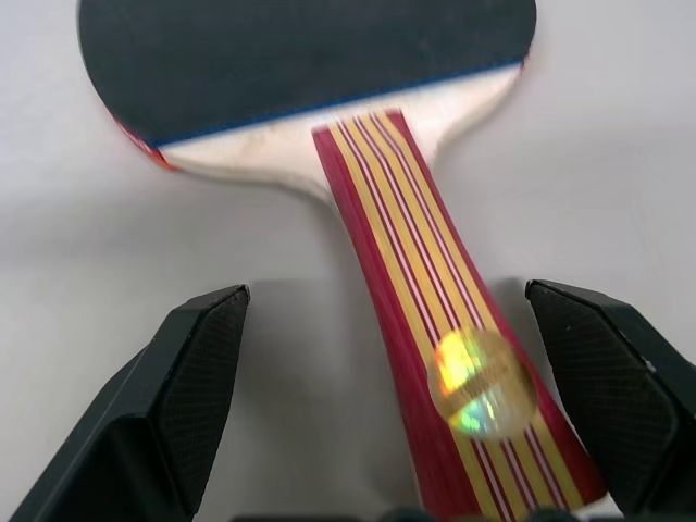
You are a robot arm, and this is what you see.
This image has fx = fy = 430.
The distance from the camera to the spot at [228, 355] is 8 centimeters.
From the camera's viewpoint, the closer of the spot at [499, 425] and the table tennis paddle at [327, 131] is the spot at [499, 425].
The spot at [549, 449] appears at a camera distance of 7 centimeters.
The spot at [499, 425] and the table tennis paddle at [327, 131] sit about 8 centimeters from each other.
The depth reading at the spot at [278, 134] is 12 centimeters.
